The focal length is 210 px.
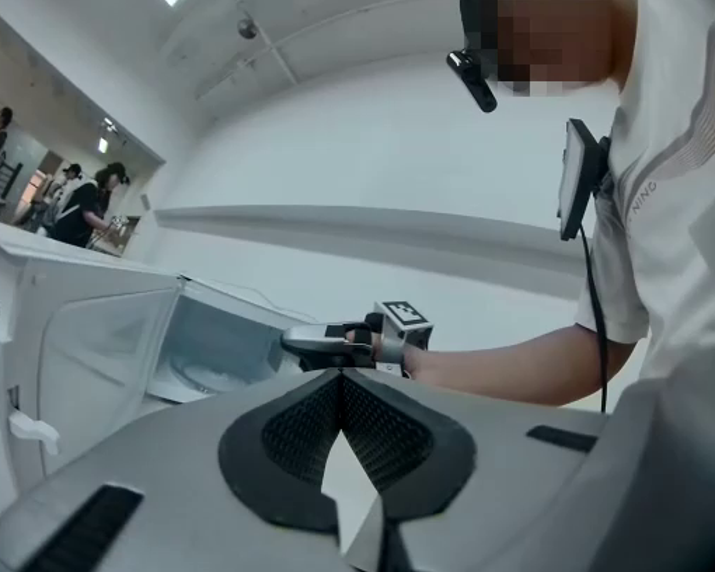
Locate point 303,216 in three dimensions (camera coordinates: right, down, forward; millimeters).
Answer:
(-270, -350, 1005)

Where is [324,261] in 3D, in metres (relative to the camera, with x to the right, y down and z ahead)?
(-0.153, -0.114, 0.968)

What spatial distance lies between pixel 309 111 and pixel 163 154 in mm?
2259

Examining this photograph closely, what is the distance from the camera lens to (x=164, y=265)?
5.142 feet

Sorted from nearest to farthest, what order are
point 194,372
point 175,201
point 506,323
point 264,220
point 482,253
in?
point 194,372 → point 506,323 → point 482,253 → point 264,220 → point 175,201

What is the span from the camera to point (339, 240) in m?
0.972

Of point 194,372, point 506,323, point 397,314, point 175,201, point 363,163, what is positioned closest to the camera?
point 397,314

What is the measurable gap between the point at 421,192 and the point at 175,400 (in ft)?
3.019

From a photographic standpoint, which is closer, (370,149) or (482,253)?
(482,253)

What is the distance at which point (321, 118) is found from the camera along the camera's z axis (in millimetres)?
1137

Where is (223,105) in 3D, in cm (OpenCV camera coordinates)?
(-177.4, -241.3, 192.8)

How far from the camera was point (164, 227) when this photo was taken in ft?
6.121

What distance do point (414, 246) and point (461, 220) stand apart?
0.721ft

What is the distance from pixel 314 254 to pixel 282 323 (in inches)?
23.99

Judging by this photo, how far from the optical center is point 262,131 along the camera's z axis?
4.524 ft

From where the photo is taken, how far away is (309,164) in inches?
39.11

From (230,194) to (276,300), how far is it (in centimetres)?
83.5

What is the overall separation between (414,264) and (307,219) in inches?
22.57

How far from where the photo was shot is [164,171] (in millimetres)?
1878

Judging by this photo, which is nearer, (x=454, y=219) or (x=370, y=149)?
(x=454, y=219)

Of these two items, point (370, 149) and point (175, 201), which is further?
point (175, 201)

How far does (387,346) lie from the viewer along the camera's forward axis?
0.237 m

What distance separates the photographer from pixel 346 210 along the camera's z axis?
2.782ft
